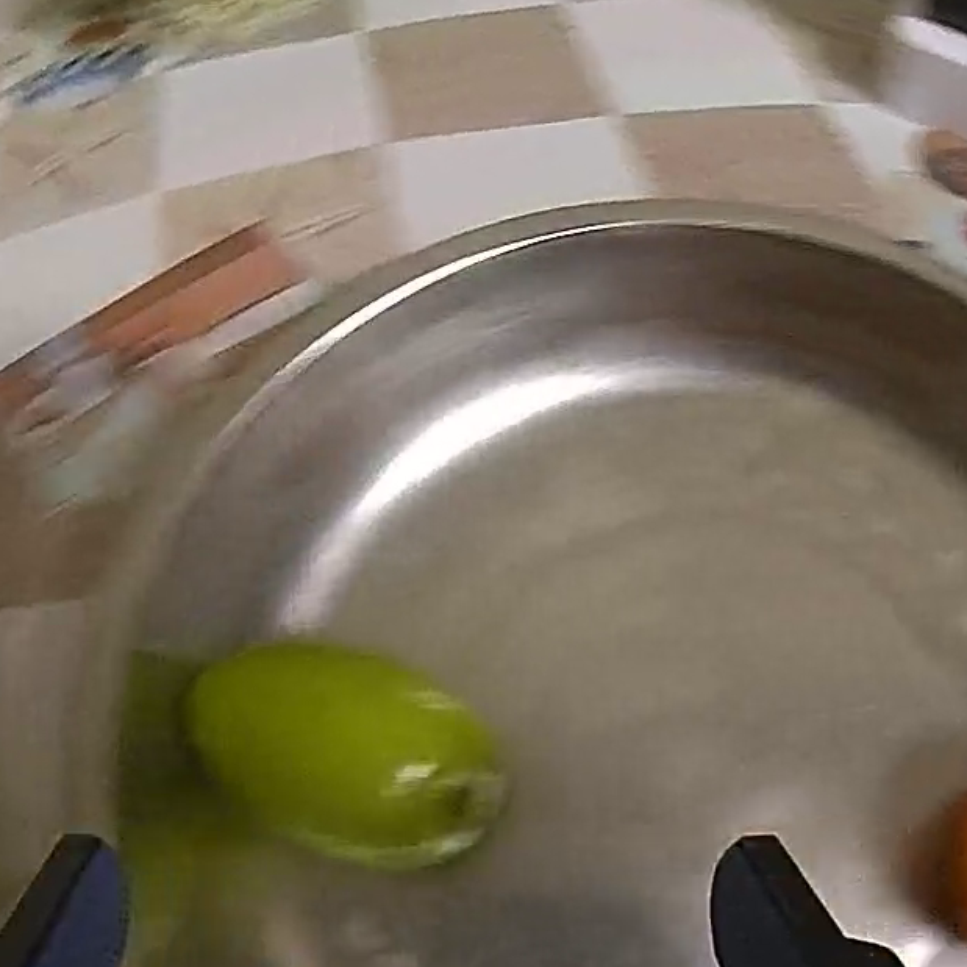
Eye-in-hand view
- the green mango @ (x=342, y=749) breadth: 1.4 in
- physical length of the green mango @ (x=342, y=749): 2.4 in
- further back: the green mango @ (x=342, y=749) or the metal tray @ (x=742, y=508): The metal tray
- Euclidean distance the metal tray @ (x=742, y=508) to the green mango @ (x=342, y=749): 4.0 in
